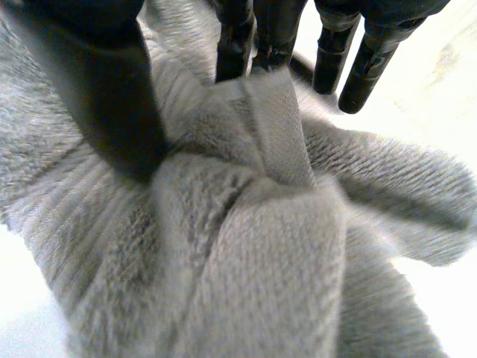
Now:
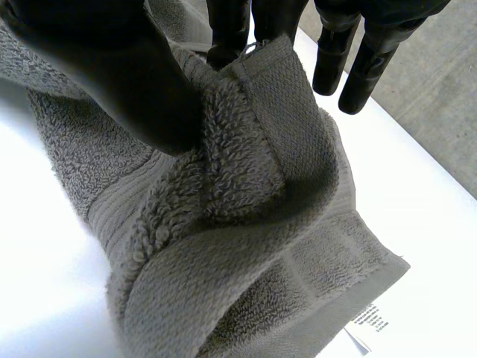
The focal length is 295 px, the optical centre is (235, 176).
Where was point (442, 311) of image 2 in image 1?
[439, 324]
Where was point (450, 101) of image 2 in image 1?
[446, 75]
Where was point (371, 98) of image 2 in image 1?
hidden
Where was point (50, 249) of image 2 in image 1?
out of view
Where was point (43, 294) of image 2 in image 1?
out of view
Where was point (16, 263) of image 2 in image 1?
out of view
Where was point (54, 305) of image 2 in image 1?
out of view
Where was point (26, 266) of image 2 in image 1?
out of view
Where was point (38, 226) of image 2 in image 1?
out of view
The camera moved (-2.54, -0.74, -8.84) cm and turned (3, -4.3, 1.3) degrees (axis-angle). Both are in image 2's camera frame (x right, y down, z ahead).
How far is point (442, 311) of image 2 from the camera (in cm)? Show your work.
Same point in image 1: (439, 324)
Lens distortion: small
With the camera's turn undone = (439, 324) rotated by (-3, 4.3, -1.3) degrees = (484, 348)
Shift in x = 484 − 442 = 42 px
Pixels from centre = 484 − 235 = 249 px
Depth = (focal length × move right − pixels from centre × move ahead) / shift = (295 × (-2.54) − 249 × (-8.84)) / 42 = (-749.3 − (-2201.16)) / 42 = 1451.86 / 42 = 34.6 cm
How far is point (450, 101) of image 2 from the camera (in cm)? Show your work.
Same point in image 1: (446, 75)
Lens distortion: small
With the camera's turn undone = (446, 75) rotated by (-3, 4.3, -1.3) degrees = (475, 81)
Shift in x = 475 − 450 = 25 px
Pixels from centre = 475 − 235 = 240 px
Depth = (focal length × move right − pixels from centre × move ahead) / shift = (295 × (-2.54) − 240 × (-8.84)) / 25 = (-749.3 − (-2121.6)) / 25 = 1372.3 / 25 = 54.9 cm
